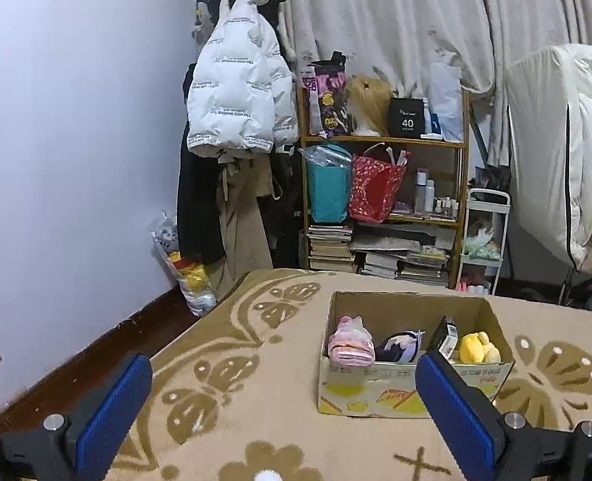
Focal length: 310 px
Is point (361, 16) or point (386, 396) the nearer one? point (386, 396)
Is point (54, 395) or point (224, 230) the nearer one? point (54, 395)
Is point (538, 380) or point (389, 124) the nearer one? point (538, 380)
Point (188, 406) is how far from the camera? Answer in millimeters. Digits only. 385
